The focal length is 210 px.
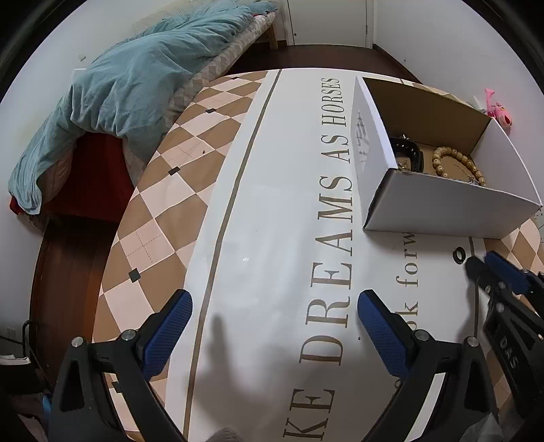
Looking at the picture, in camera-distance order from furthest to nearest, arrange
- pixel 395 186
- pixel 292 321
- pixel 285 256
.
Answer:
pixel 285 256 > pixel 292 321 > pixel 395 186

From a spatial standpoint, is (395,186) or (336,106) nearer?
(395,186)

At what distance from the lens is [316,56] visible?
1.336m

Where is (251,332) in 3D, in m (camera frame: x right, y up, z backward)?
(-0.015, -0.069, -0.130)

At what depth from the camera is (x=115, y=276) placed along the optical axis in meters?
0.164

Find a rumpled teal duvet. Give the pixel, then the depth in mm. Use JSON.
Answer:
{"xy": [136, 78], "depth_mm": 208}

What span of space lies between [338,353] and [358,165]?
149mm

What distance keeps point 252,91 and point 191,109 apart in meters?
0.100

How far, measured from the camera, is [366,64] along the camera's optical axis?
1.197 m

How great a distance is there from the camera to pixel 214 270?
0.154 m

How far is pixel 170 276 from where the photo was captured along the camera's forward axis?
156mm

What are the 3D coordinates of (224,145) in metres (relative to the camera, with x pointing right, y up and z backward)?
(-0.054, 0.096, -0.215)

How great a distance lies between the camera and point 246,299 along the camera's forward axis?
141 mm

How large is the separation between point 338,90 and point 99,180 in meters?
0.528

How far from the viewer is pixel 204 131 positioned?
0.236 metres

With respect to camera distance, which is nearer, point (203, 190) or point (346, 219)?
point (346, 219)

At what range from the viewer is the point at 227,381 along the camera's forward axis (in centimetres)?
11.6

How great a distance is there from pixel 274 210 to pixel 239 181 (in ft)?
0.155
